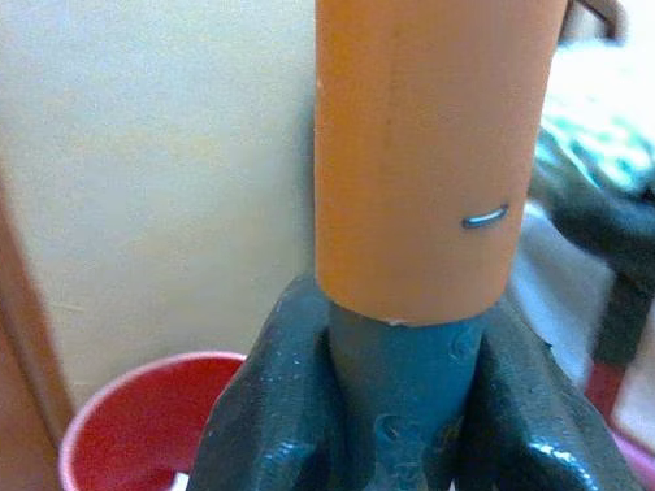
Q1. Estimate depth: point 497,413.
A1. Depth: 6.1 cm.

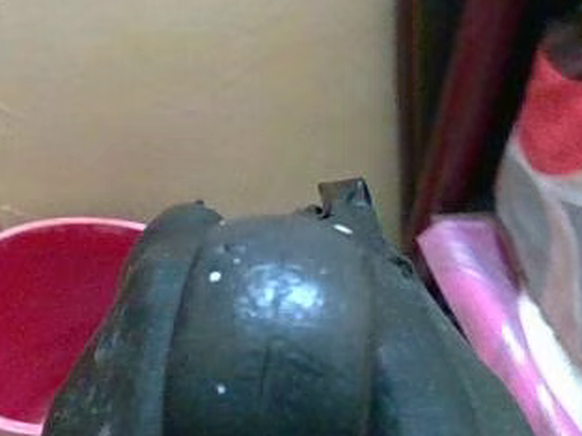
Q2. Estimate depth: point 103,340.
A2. Depth: 6.7 cm.

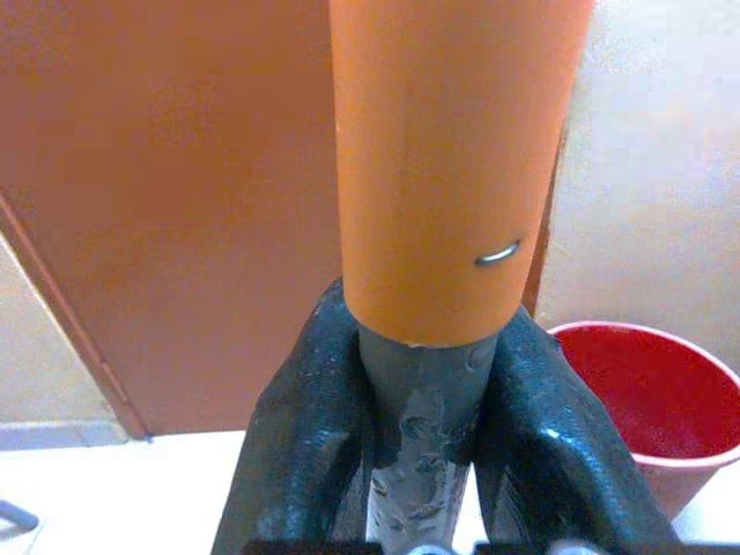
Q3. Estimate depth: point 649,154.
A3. Depth: 65.5 cm.

